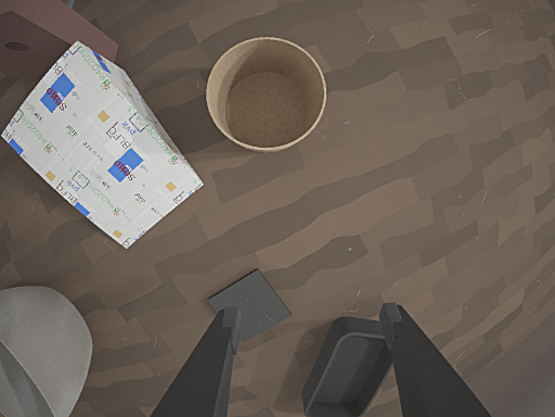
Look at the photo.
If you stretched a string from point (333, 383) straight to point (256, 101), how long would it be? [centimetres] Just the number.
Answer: 28.4
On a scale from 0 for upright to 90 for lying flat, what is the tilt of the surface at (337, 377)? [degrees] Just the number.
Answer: 90
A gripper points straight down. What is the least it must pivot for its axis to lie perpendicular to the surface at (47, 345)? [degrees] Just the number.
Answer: 85
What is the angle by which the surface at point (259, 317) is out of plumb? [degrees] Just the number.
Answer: 90
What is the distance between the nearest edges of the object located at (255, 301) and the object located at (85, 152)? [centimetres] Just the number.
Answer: 8.0
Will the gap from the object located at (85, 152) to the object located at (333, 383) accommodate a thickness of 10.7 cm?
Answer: yes
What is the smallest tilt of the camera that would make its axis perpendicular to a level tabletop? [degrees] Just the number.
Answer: 9
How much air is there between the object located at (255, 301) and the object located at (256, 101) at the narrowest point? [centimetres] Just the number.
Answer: 9.6
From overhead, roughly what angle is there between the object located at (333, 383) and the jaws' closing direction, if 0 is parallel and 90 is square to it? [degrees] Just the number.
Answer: 74
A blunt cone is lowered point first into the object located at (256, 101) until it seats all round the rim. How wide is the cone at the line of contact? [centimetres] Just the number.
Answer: 6.8
